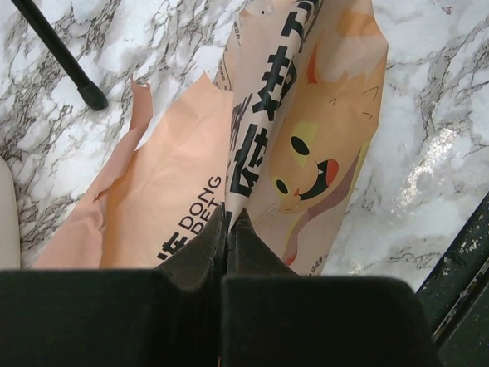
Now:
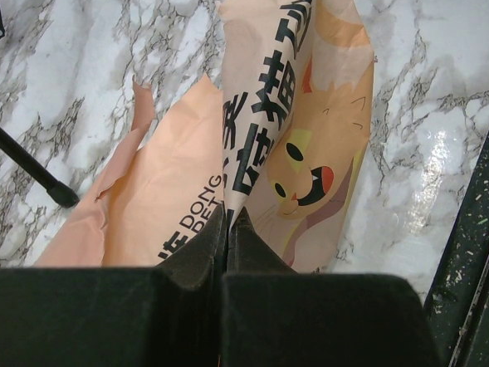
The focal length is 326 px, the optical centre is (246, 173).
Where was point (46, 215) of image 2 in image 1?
[72, 114]
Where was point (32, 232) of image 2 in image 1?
[56, 129]
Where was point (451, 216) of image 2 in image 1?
[484, 187]
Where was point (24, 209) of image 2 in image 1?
[49, 104]
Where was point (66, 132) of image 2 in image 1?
[100, 30]
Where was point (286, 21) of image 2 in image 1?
moved
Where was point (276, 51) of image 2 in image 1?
moved
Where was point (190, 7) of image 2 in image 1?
out of view
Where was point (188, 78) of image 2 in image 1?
out of view
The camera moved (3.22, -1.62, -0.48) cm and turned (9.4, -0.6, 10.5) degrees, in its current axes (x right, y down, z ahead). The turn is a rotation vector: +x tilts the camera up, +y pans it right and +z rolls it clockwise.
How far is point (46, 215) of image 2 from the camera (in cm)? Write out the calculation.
In image 1: (72, 114)
Lens distortion: small
With the camera's turn undone = (72, 114) rotated by (-9.4, 0.6, -10.5) degrees = (75, 200)
Disparity in x = 75 - 46 = 29 px
Pixels from centre = 75 - 246 = -171 px
Depth = (focal length * move right - pixels from centre * move ahead) / disparity = (326 * 3.22 - (-171) * (-0.48)) / 29 = (1049.72 - 82.08) / 29 = 967.64 / 29 = 33.4 cm
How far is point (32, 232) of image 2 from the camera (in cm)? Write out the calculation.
In image 1: (56, 129)
Lens distortion: small
With the camera's turn undone = (56, 129) rotated by (-9.4, 0.6, -10.5) degrees = (61, 217)
Disparity in x = 61 - 32 = 29 px
Pixels from centre = 61 - 246 = -185 px
Depth = (focal length * move right - pixels from centre * move ahead) / disparity = (326 * 3.22 - (-185) * (-0.48)) / 29 = (1049.72 - 88.8) / 29 = 960.92 / 29 = 33.1 cm
